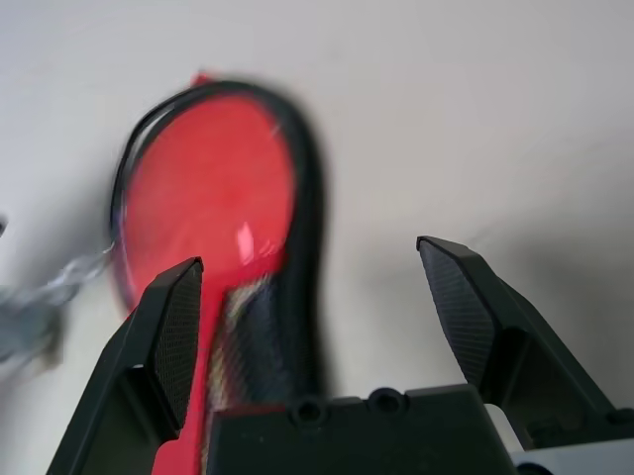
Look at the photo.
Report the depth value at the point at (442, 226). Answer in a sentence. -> It's about 22.3 cm away.
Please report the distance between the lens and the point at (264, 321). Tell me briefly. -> Close to 23.3 cm.
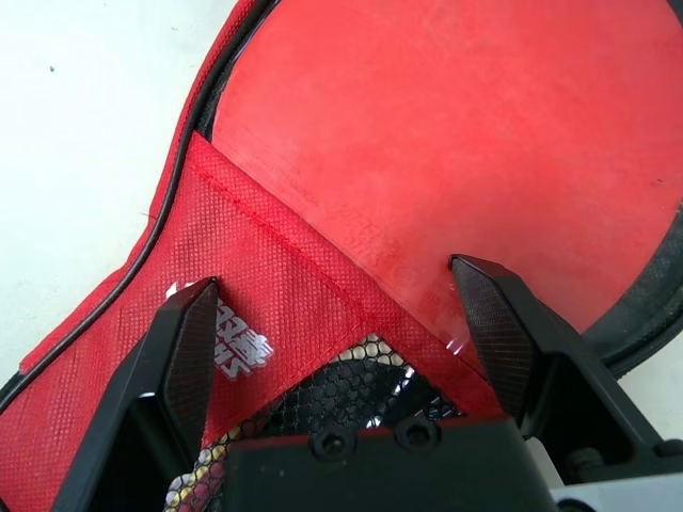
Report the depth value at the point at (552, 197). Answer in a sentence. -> It's about 14.3 cm away.
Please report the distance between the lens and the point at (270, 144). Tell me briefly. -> Close to 14.8 cm.
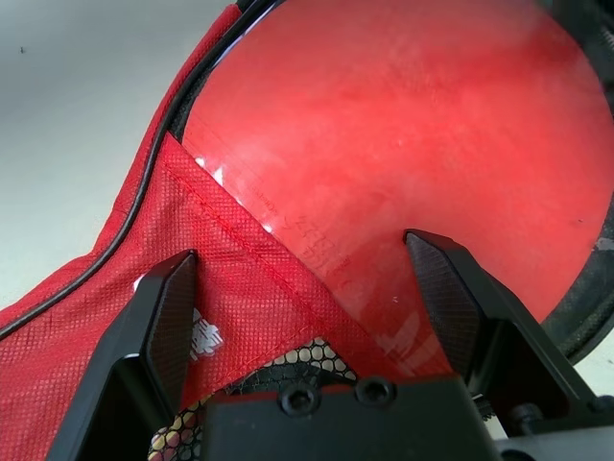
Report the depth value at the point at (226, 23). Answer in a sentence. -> It's about 13.8 cm away.
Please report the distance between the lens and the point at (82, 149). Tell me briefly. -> Close to 13.4 cm.
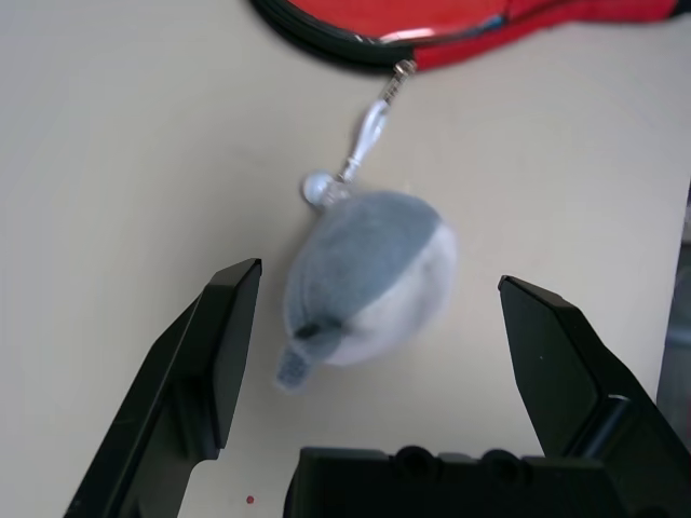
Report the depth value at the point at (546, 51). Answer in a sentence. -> It's about 25.8 cm away.
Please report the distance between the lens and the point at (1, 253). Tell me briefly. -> Close to 26.0 cm.
